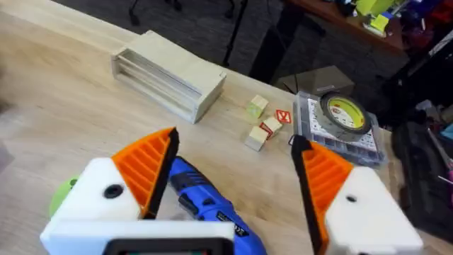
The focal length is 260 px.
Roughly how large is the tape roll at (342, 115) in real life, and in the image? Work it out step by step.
Actual size ≈ 10.9 cm
Edge pixels: (318, 101), (366, 132)
Size in the image = √((366 − 318)² + (132 − 101)²) = 57 px
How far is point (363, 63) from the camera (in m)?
2.623
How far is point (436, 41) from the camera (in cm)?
201.1
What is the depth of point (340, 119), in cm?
54.8
